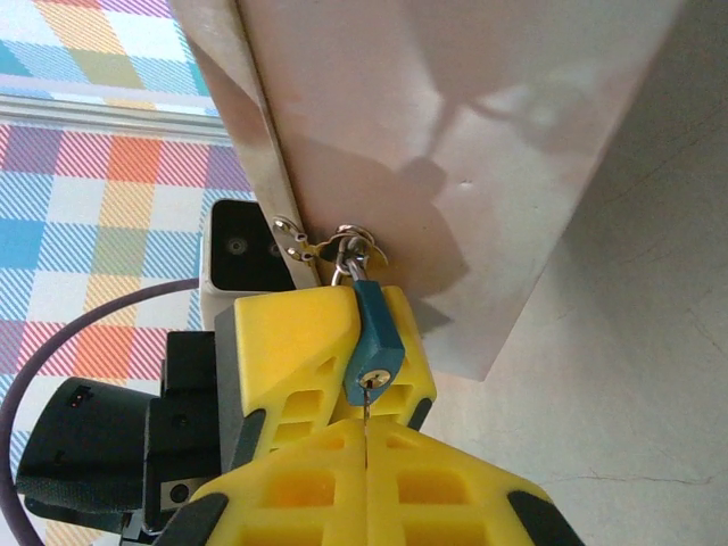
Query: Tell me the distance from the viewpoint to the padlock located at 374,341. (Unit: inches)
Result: 4.1 in
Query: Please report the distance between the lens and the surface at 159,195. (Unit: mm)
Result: 813 mm
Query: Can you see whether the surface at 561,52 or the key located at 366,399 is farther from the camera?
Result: The key located at 366,399
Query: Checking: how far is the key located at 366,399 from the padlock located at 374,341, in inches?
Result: 0.8 in
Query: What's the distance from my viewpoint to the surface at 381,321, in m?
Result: 0.106 m
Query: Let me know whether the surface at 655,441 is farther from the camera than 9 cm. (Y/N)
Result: Y
